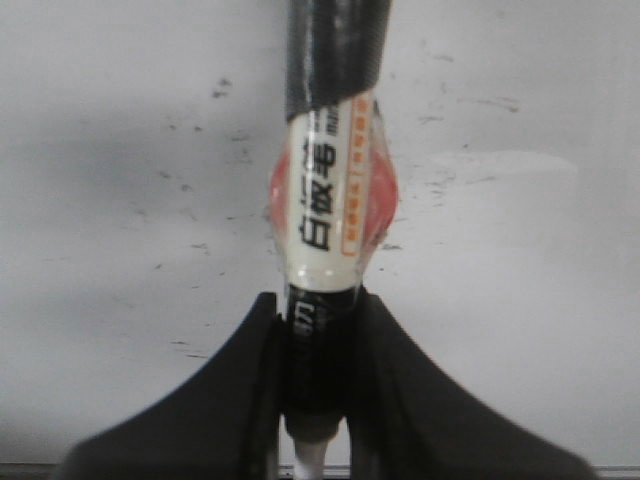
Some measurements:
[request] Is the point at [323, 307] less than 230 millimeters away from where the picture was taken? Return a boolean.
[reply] true
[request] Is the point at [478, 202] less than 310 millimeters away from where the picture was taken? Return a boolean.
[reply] true
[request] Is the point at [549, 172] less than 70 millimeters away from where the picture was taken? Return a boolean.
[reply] false
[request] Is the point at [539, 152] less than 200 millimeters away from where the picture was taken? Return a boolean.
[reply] true
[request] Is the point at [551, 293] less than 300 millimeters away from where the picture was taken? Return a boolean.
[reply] true
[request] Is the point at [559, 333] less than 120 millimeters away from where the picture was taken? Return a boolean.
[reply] false
